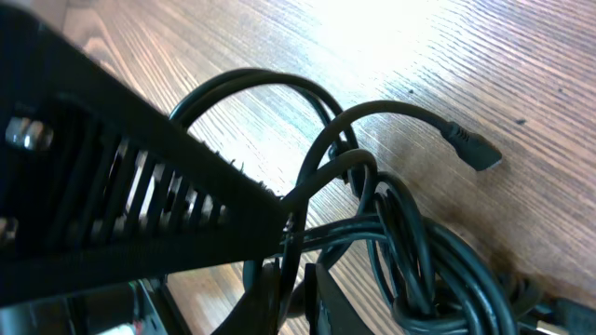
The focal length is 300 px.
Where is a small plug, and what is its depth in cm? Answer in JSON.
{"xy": [477, 152], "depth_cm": 16.9}
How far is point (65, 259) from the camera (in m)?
0.064
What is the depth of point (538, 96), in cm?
15.9
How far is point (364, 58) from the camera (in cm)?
21.8
